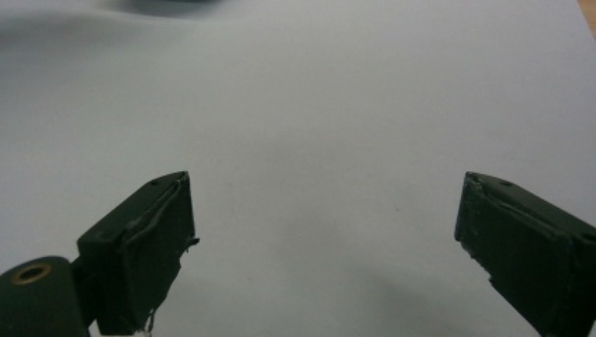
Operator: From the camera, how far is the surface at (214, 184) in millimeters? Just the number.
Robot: 162
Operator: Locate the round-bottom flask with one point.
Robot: No round-bottom flask visible.
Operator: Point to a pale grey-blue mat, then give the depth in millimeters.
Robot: (309, 114), 191mm
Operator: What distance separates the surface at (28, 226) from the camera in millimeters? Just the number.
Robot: 150
